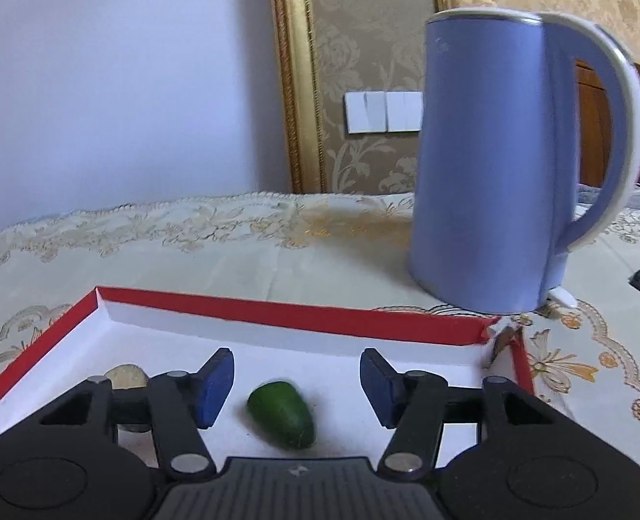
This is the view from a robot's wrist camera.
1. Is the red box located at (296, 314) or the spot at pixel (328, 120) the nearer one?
red box located at (296, 314)
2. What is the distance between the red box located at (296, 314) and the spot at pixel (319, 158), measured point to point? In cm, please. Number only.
59.2
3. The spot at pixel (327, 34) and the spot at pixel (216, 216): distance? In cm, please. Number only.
47.2
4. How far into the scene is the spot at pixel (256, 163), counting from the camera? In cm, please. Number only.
85.3
